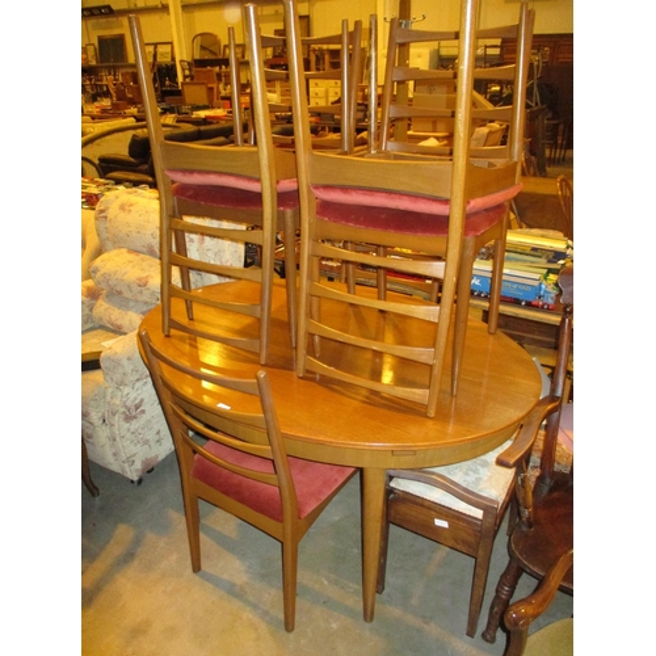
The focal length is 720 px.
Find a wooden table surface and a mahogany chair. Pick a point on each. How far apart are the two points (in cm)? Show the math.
Wooden table surface: pixel (370, 412), depth ≈ 182.9 cm
Mahogany chair: pixel (543, 495), depth ≈ 200.2 cm
Difference in the image plane ≈ 55.4 cm
Depth difference = 200.2 − 182.9 = 17.3 cm
Total distance = √(difference in the image plane² + depth difference²) = √(55.4² + 17.3²) = 58.0 cm
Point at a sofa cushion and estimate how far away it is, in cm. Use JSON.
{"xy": [129, 274], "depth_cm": 285.4}
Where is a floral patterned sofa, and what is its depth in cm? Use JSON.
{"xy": [121, 312], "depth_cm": 295.9}
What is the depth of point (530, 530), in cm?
186.9
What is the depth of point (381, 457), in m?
1.740
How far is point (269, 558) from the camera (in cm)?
234.2
